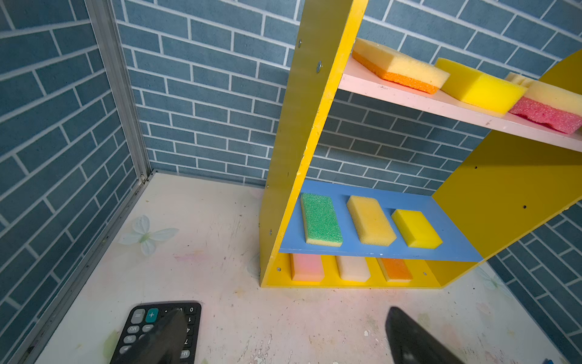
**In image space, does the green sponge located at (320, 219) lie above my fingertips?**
Yes.

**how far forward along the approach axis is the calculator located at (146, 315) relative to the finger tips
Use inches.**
Around 7.1 inches forward.

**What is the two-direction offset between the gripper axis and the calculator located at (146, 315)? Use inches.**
The sideways and vertical offset from the gripper's axis to the calculator located at (146, 315) is 9.5 inches left and 9.7 inches down.

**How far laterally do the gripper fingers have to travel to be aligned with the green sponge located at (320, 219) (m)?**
Maybe 0.078 meters right.

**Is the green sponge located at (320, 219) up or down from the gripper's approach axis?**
In the tool frame, the vertical direction toward the green sponge located at (320, 219) is down.

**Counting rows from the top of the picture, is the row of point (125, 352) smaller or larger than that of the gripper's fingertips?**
The row number is larger for point (125, 352).

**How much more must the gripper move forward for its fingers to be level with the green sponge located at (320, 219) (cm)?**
The green sponge located at (320, 219) is 28.6 centimeters ahead.

